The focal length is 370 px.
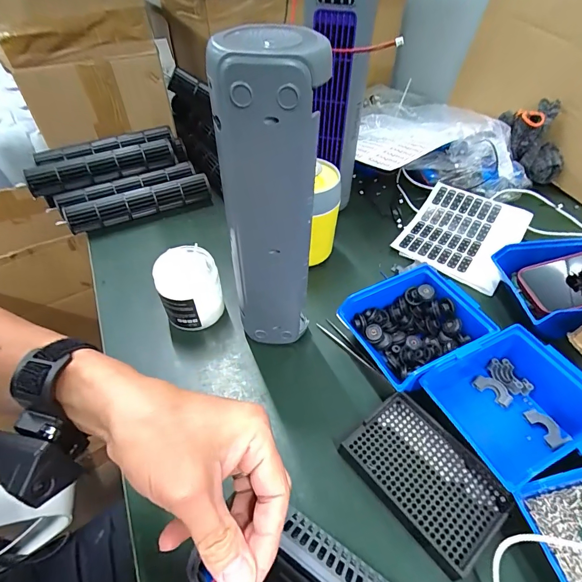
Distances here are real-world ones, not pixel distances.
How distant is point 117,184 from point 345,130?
15.61 inches

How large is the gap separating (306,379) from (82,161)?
513 millimetres

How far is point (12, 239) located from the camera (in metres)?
1.142

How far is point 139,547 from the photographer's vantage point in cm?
33.3

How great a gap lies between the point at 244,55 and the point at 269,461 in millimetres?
254

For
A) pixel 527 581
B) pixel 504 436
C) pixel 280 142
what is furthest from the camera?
pixel 504 436

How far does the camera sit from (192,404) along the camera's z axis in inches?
8.79

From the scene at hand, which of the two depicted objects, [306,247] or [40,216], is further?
[40,216]

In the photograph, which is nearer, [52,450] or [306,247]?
[52,450]

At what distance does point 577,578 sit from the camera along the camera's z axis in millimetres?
289

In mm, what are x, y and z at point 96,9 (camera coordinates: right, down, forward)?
(-288, -418, 546)

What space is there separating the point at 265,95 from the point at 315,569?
318 millimetres

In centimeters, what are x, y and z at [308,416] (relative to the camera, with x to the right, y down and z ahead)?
(1.9, 13.8, 40.6)

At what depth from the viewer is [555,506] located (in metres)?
0.318

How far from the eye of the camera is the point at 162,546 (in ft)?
0.717

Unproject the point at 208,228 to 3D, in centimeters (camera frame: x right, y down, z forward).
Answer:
(-13.9, -10.5, 62.1)

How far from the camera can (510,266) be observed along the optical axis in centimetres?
49.9

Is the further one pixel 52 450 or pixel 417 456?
pixel 417 456

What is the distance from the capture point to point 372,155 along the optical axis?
0.609 m

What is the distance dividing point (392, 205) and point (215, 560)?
0.581m

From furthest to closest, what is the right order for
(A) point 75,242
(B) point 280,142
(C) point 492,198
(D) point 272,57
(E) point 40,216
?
(E) point 40,216
(A) point 75,242
(C) point 492,198
(B) point 280,142
(D) point 272,57

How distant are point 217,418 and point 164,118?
2.415 ft

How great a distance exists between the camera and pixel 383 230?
0.607 m
